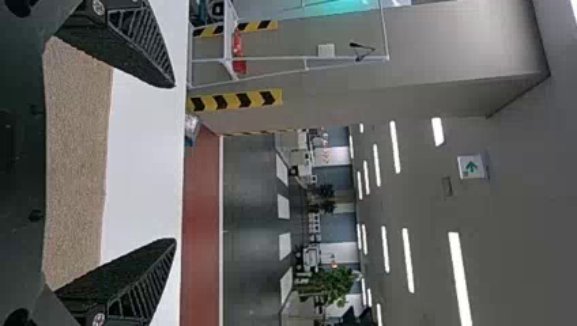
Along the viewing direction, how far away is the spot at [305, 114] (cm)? About 260.5 cm from the camera.
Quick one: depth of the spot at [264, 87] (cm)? That's 228.0 cm.
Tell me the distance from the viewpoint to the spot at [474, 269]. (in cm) Roughly 328.5 cm.
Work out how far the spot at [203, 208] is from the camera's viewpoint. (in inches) Roughly 105.3 in.
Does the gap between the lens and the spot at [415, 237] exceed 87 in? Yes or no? Yes
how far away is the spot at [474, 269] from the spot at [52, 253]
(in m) Close to 3.920 m.
